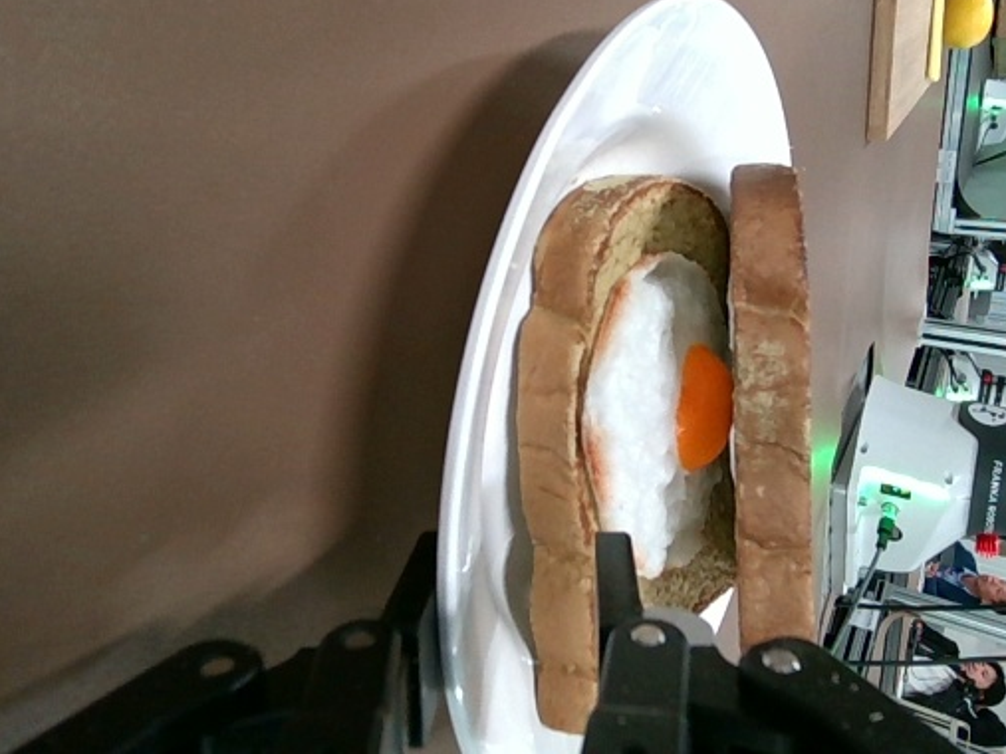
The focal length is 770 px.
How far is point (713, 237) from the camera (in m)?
0.24
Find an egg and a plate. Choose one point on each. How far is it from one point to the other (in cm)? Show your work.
Egg: at (657, 377), depth ≈ 19.5 cm
Plate: at (675, 98), depth ≈ 21.2 cm
Difference in the image plane ≈ 7.5 cm
Depth difference = 21.2 - 19.5 = 1.7 cm
Straight-line distance = sqrt(difference in the image plane^2 + depth difference^2) = sqrt(7.5^2 + 1.7^2) = 7.7 cm
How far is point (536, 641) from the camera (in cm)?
18.3
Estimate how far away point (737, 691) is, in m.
0.11
